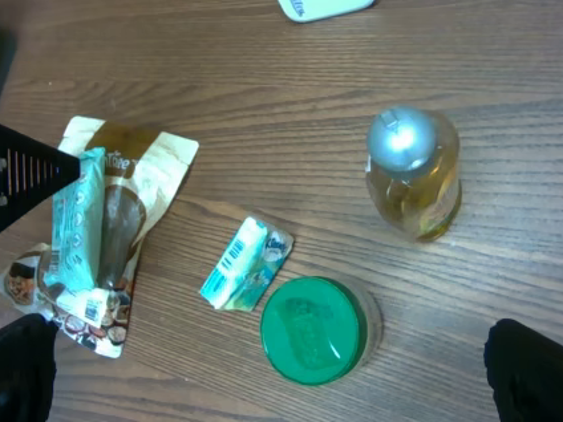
**Question:** Distance of the teal packet located at column 256, row 251 from the lens? No need to be exact. Tell me briefly.
**Answer:** It's about 0.33 metres away.

**Question:** Please, the length of the teal packet located at column 256, row 251? No need to be exact. Tell me briefly.
**Answer:** Roughly 0.08 metres at its longest.

**Question:** For this image, determine the depth of the lid located at column 401, row 132. No need to be exact. Tell me briefly.
**Answer:** The lid located at column 401, row 132 sits about 0.19 metres away.

**Question:** What's the actual width across the lid located at column 401, row 132? No need to be exact. Tell me briefly.
**Answer:** Roughly 0.03 metres.

**Question:** Estimate depth: the green-lidded jar located at column 321, row 320. No need to be exact. Tell me briefly.
**Answer:** 0.27 metres from the camera.

